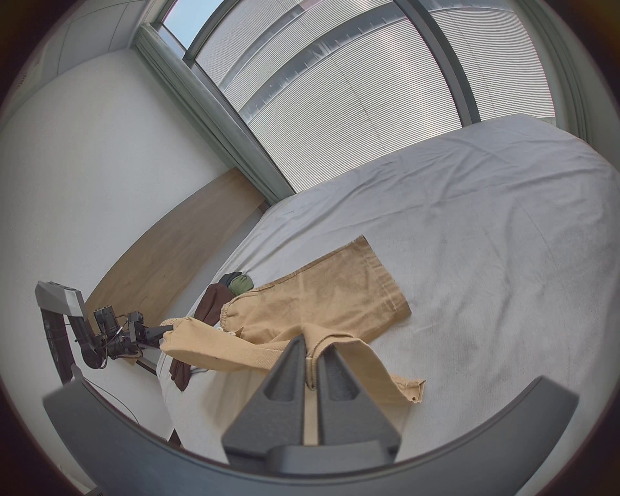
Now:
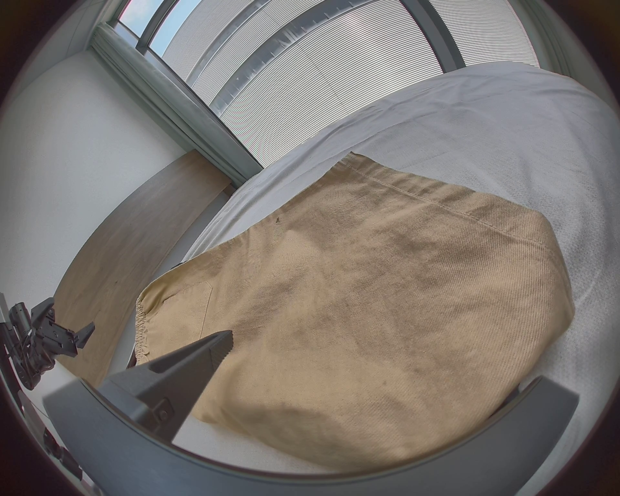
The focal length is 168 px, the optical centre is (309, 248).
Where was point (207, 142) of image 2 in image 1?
[249, 164]
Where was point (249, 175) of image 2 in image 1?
[281, 196]
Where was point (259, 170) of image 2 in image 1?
[289, 192]
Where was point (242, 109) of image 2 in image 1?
[282, 139]
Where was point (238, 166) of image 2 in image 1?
[272, 186]
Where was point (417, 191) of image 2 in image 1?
[377, 277]
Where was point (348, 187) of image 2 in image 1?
[355, 261]
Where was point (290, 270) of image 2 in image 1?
[324, 298]
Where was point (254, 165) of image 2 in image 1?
[285, 185]
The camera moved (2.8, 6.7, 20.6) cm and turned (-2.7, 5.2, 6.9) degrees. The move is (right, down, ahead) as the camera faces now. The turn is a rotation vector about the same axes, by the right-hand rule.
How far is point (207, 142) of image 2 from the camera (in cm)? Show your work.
Match in image 1: (249, 164)
Lens distortion: too large to triangulate
Estimated depth ≈ 91.0 cm
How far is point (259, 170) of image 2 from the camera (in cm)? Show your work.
Match in image 1: (289, 192)
Lens distortion: too large to triangulate
Estimated depth ≈ 109.0 cm
